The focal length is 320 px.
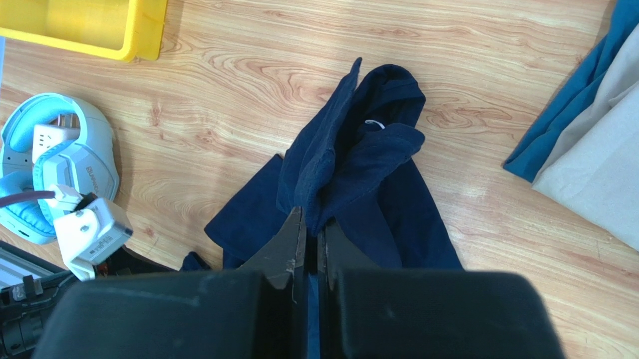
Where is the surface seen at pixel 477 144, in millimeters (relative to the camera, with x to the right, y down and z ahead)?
(170, -35, 337)

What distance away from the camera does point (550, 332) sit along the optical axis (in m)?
0.030

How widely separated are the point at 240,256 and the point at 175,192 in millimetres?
141

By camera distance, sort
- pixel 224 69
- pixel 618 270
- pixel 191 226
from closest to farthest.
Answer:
pixel 618 270
pixel 224 69
pixel 191 226

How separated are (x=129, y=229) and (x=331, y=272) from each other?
26.7 cm

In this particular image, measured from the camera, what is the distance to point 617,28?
0.284m

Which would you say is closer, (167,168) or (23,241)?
(167,168)

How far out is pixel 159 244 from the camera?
0.466 metres

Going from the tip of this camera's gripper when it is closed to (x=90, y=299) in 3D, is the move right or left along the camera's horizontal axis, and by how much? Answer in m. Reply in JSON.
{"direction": "left", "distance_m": 0.023}

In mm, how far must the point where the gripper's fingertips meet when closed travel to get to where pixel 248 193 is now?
263

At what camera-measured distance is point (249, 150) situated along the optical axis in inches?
16.30

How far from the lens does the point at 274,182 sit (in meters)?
0.394

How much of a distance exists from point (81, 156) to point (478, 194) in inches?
18.98

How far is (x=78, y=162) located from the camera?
0.407m

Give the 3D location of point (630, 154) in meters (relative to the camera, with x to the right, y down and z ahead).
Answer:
(0.253, -0.019, 0.256)

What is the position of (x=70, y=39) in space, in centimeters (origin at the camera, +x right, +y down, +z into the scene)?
(-37.5, -21.2, 48.6)

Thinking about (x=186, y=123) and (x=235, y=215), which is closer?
(x=235, y=215)

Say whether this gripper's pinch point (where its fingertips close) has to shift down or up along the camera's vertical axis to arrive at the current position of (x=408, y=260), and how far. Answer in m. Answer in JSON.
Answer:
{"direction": "down", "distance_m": 0.071}

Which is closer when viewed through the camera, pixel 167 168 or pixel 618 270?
pixel 618 270

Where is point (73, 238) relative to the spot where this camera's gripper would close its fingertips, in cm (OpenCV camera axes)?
(-19.2, 3.0, 10.4)

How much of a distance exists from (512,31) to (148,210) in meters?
0.506

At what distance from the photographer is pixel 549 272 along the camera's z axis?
326 mm

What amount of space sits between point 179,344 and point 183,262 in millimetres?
461

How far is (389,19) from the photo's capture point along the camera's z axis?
0.354m

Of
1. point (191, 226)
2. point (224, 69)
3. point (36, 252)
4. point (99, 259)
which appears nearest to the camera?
point (99, 259)

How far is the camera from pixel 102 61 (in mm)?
473
